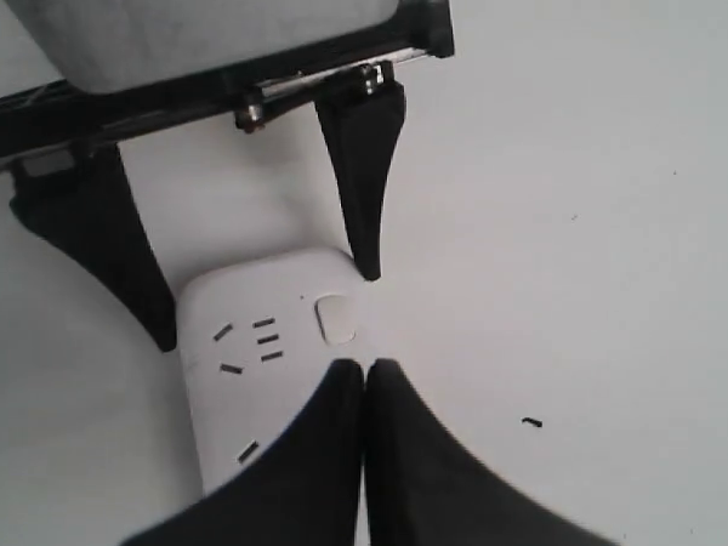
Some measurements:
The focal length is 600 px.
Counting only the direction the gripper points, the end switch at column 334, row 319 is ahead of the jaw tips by 9.8 centimetres.
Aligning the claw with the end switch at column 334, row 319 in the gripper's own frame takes 0.9 centimetres to the left and 2.2 centimetres down.
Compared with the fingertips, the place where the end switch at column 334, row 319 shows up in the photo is higher.
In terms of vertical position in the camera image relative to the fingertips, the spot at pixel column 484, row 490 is further down.
